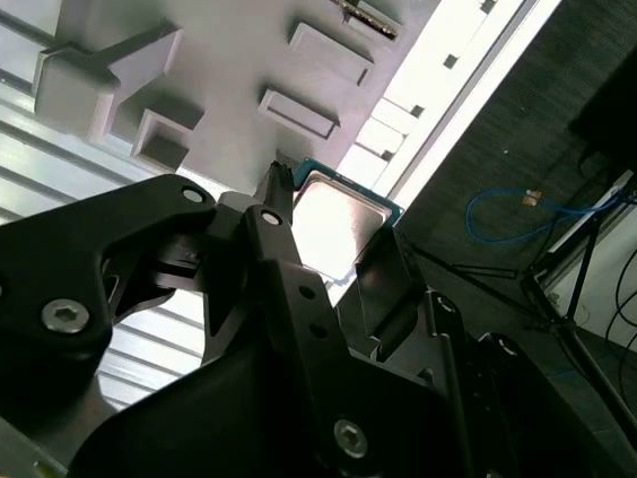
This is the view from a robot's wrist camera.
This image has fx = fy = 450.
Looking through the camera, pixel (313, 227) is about 151 mm away.
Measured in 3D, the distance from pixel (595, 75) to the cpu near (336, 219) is 1279 mm.
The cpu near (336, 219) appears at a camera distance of 150 mm.
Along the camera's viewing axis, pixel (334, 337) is 82 mm out.
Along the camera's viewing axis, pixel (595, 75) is 1148 mm out.
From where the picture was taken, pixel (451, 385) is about 88 mm away.
